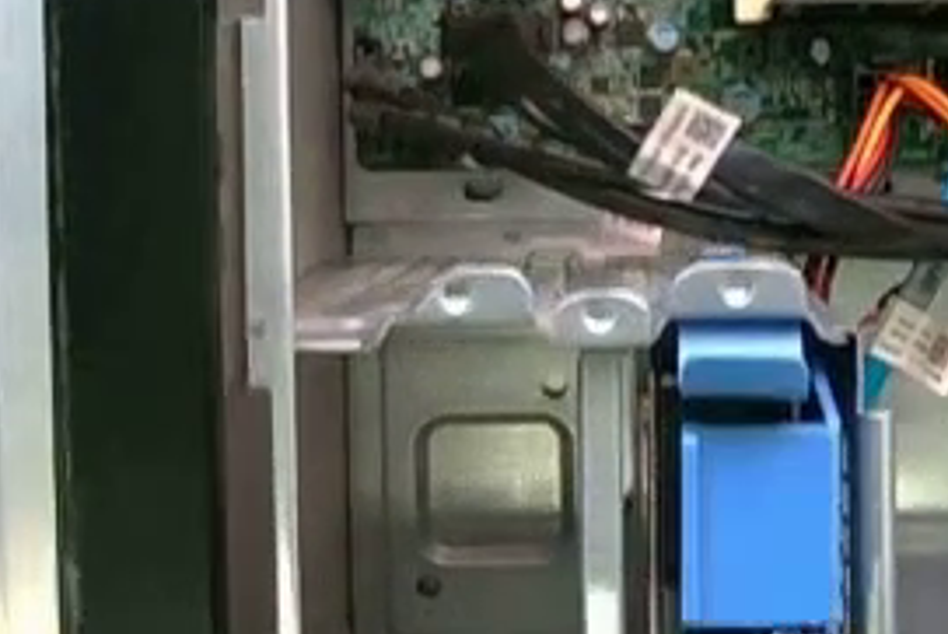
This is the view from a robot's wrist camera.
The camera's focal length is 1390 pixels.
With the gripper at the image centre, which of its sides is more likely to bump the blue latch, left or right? right
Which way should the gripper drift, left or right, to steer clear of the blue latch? left
